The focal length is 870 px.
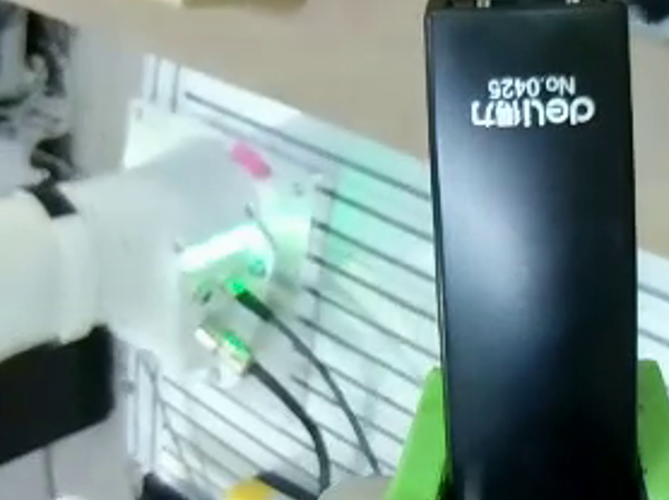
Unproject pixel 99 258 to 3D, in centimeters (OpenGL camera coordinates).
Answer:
(-17.5, -0.7, -63.6)

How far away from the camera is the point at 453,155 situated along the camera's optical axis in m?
0.111

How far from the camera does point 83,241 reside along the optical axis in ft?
2.053

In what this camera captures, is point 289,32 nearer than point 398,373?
Yes

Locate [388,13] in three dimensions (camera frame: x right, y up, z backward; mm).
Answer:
(26, 124, -448)

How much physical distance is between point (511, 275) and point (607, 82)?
0.091ft

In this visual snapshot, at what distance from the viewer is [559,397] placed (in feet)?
0.371

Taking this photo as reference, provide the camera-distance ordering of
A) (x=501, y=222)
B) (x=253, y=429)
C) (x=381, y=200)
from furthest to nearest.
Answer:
(x=253, y=429), (x=381, y=200), (x=501, y=222)

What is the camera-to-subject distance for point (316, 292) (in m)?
0.721

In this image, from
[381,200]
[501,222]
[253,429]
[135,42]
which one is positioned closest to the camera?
[501,222]

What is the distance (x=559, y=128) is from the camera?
10.8 centimetres

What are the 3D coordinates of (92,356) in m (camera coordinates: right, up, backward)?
(-0.649, -0.284, -2.270)

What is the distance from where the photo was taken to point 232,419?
0.829 m

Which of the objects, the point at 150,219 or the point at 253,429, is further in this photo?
the point at 253,429

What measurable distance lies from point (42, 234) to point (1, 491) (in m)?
2.993

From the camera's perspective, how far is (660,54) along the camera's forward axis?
359 millimetres

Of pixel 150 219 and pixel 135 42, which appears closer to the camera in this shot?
pixel 135 42

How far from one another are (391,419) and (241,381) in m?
0.168

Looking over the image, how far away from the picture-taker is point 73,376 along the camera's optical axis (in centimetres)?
224.2

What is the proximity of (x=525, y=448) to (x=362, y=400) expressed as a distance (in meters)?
0.612

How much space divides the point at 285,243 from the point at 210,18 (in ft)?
0.775

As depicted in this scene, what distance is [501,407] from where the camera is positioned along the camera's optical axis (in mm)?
115

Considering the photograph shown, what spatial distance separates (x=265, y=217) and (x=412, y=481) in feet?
2.014
